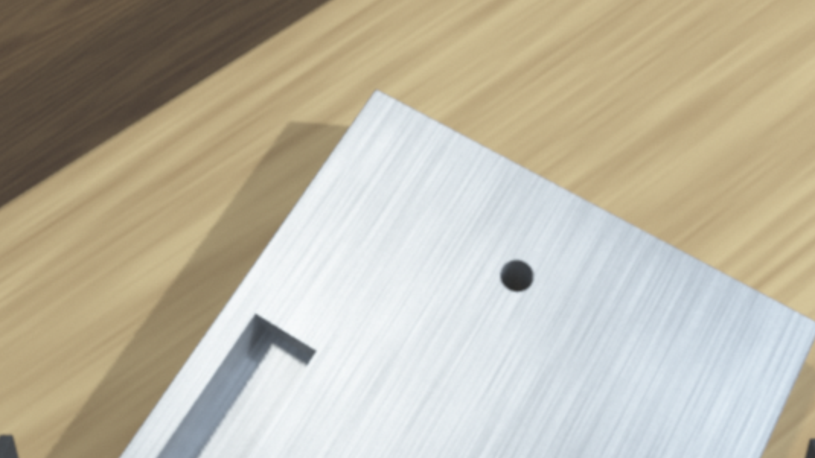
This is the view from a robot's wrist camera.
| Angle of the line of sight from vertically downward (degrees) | 20 |
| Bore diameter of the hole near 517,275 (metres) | 0.008 |
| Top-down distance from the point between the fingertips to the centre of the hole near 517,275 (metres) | 0.062 |
